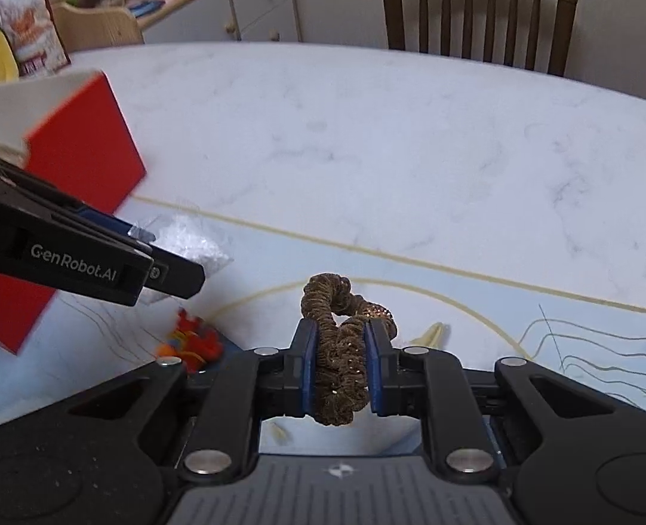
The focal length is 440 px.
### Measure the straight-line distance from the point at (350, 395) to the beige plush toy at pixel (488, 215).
No beige plush toy in view.

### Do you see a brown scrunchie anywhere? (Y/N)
Y.

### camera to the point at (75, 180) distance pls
Approx. 30.6 centimeters.

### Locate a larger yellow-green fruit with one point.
Larger yellow-green fruit not found.

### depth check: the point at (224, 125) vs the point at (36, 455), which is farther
The point at (224, 125).

